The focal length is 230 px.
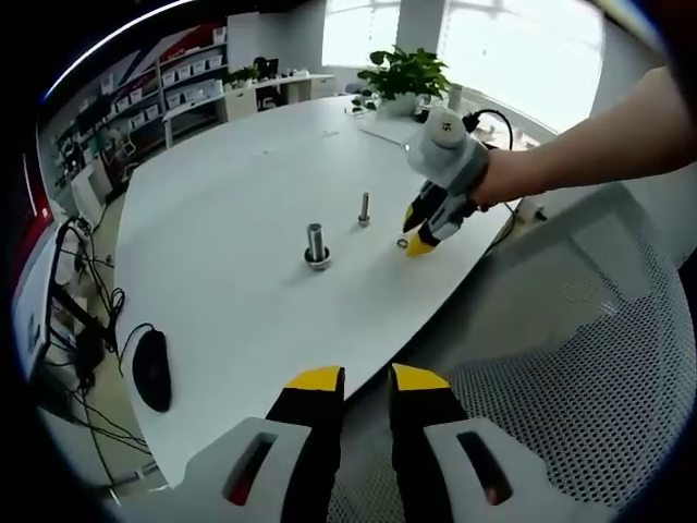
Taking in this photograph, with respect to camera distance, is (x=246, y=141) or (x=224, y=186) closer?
(x=224, y=186)

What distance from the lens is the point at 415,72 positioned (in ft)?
2.253

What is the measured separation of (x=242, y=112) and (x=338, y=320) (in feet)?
10.406

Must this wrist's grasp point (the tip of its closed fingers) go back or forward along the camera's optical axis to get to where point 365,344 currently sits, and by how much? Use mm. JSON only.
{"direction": "forward", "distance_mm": 131}

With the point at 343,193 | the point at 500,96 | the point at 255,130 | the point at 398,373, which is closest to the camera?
the point at 398,373

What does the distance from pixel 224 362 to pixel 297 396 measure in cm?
20.8

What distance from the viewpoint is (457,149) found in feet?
0.592

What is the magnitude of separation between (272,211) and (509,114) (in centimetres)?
270.8

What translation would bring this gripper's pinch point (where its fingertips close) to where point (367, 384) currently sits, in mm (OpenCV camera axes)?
(8, 81, 107)

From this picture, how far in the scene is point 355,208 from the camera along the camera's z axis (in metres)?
0.408

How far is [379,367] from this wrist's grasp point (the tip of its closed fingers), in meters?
0.133

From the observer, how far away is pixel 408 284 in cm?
31.3

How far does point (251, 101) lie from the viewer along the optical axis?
7.033 feet

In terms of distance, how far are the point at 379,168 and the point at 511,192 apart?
36.9 centimetres

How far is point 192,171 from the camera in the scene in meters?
0.502

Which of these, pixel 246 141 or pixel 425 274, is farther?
pixel 246 141

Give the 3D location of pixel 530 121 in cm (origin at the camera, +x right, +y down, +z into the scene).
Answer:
(179.9, -153.7, 160.7)

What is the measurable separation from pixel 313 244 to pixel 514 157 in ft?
0.852

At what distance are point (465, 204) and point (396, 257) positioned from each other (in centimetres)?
13.9

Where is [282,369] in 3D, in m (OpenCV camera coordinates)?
(-0.090, 0.117, 0.227)

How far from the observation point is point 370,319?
0.907 feet

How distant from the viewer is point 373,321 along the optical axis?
274mm

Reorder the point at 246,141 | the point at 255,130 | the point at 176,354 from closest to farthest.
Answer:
the point at 176,354 → the point at 246,141 → the point at 255,130

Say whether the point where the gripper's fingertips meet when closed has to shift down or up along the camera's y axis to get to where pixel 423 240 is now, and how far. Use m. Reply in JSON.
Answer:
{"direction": "up", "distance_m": 0.083}

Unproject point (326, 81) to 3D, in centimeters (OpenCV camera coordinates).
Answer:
(-55.5, -276.8, 262.8)

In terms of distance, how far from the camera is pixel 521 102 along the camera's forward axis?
1.573 metres

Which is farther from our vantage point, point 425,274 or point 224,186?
point 224,186
